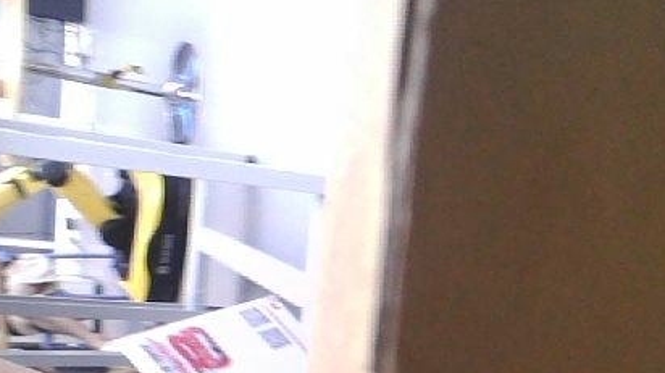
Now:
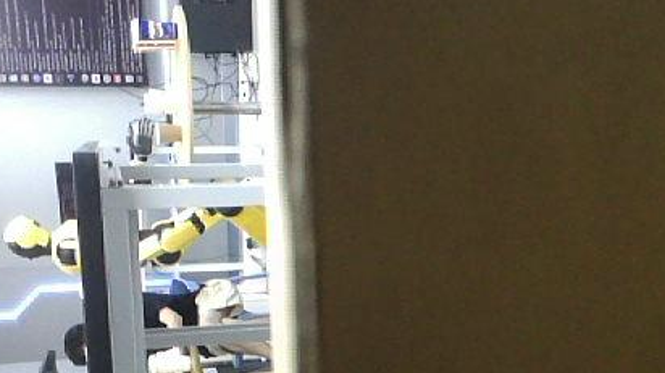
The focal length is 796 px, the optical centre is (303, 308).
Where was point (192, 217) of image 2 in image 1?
[11, 181]
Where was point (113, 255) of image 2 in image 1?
out of view
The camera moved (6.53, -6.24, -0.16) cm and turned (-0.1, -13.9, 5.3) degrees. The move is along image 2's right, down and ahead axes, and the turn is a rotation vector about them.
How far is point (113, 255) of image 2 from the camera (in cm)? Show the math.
Same point in image 1: out of view, so can't triangulate
Depth ≈ 170.4 cm
